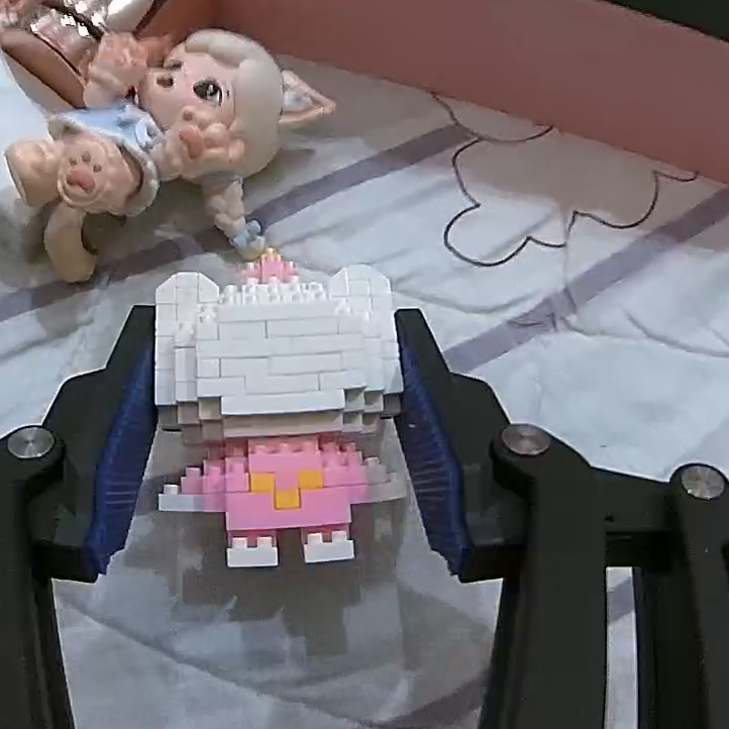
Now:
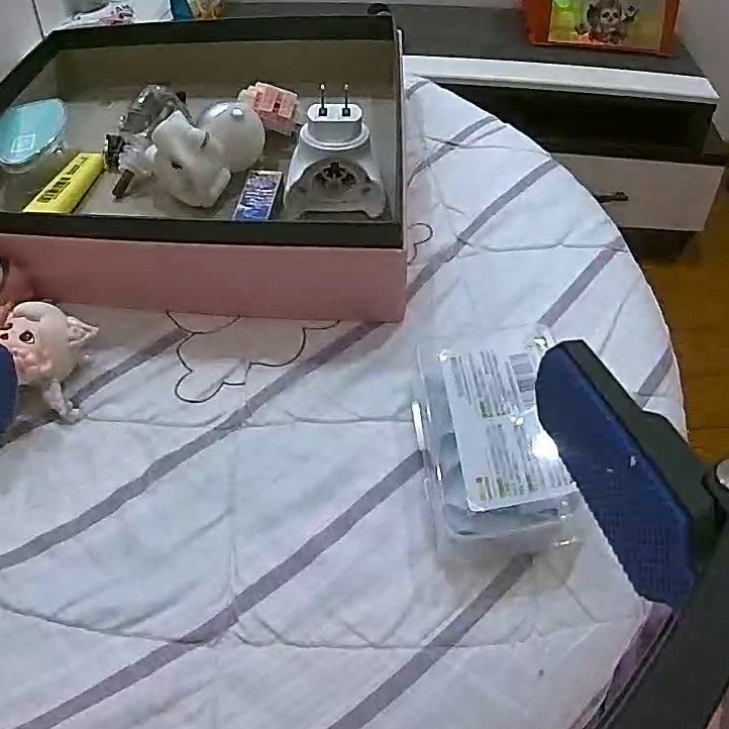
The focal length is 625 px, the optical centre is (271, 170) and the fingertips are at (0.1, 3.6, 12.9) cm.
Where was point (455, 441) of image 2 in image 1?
out of view
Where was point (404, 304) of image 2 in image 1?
out of view
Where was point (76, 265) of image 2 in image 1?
out of view
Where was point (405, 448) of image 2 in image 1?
out of view
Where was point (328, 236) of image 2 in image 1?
out of view
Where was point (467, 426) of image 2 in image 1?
out of view
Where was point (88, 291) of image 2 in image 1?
[310, 36]
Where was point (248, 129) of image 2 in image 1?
out of view
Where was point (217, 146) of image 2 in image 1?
out of view
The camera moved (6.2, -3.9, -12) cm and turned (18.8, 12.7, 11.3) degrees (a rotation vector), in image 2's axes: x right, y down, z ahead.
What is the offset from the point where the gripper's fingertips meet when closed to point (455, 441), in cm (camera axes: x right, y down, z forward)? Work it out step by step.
Same point in image 1: out of view, so can't triangulate
Depth by eye: about 20.0 cm
Right of the camera: about 6.5 cm
Down from the camera: about 9.6 cm
From the fingertips = (right, down, depth) - fingertips = (6.5, 9.6, 20.0) - (0.1, 3.6, 12.9) = (6.4, 6.0, 7.1) cm
Between the fingers? no
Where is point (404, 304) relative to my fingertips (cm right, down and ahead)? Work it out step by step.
Same point in image 1: out of view, so can't triangulate
Depth by eye: about 28.2 cm
Right of the camera: about 6.2 cm
Down from the camera: about 6.3 cm
From the fingertips = (right, down, depth) - fingertips = (6.2, 6.3, 28.2) - (0.1, 3.6, 12.9) = (6.1, 2.7, 15.3) cm
Between the fingers? no
